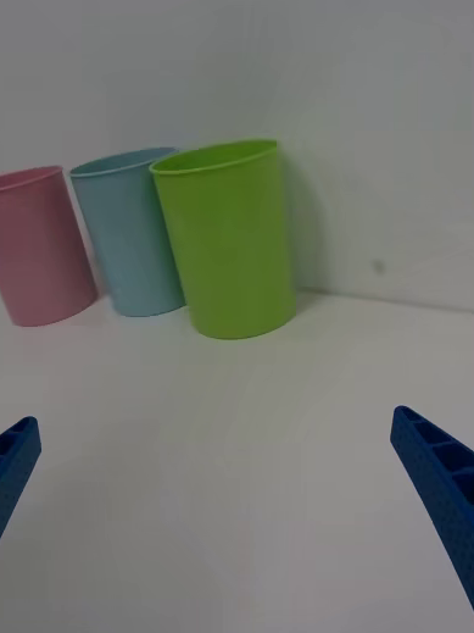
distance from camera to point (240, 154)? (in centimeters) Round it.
61

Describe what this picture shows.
Pink, light blue and green containers stand in a row on a white surface near a pale wall, with dark blue gripper fingers at the left and right edges.

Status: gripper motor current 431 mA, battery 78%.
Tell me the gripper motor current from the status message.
The gripper motor current is 431 mA.

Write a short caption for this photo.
Three colourful containers by a wall

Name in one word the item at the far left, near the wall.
Container

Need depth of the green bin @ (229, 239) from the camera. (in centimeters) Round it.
52

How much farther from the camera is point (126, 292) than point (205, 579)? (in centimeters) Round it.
33

